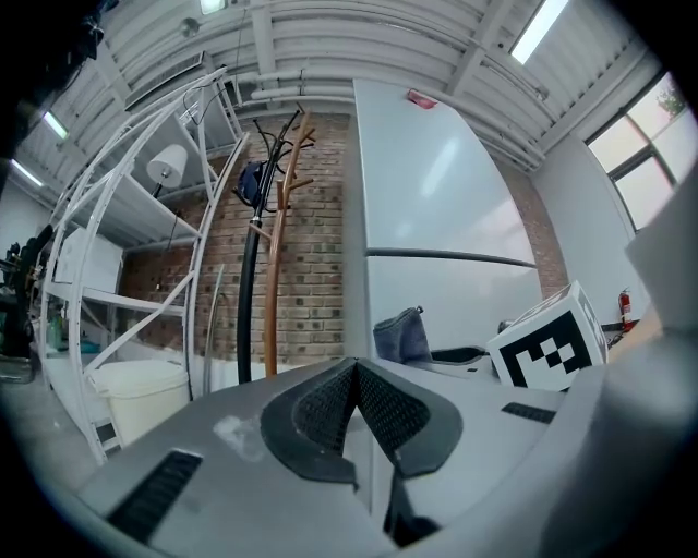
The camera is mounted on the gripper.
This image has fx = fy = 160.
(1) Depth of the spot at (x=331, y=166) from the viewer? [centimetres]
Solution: I'd say 105.2 cm.
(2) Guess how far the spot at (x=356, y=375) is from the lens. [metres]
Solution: I'd say 0.099 m.
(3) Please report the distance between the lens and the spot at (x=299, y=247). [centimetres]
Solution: 87.7 cm.
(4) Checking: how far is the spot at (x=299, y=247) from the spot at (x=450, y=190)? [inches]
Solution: Straight line: 30.0 in.
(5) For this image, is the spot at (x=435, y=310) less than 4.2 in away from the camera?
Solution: No.
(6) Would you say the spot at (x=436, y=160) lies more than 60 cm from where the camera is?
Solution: No.
